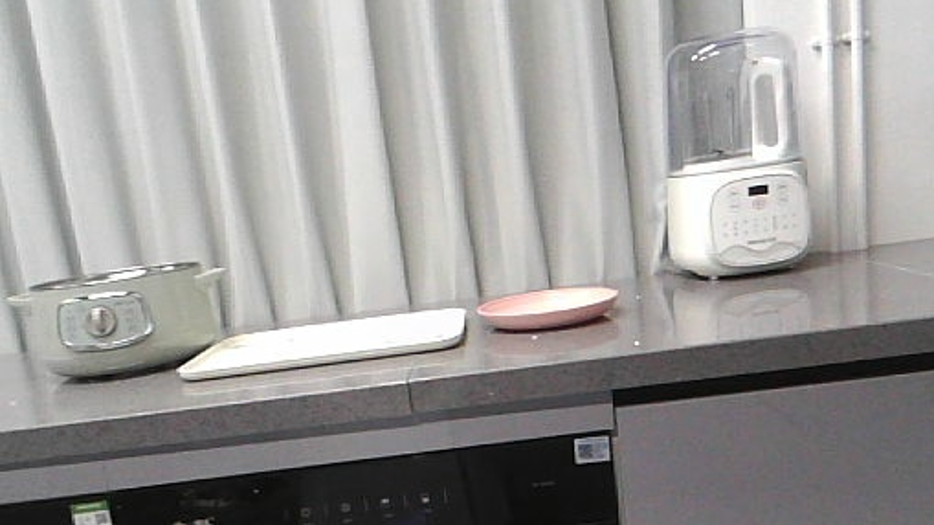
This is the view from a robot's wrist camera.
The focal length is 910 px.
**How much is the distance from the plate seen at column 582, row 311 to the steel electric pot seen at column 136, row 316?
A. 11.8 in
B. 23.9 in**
B.

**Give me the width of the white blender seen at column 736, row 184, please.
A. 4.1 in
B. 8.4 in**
B.

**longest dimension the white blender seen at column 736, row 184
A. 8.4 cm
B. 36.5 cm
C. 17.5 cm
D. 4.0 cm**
B.

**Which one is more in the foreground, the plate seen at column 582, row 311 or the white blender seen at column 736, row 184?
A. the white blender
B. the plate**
B.

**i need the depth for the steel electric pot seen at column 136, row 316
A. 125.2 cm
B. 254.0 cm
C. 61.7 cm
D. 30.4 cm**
A.

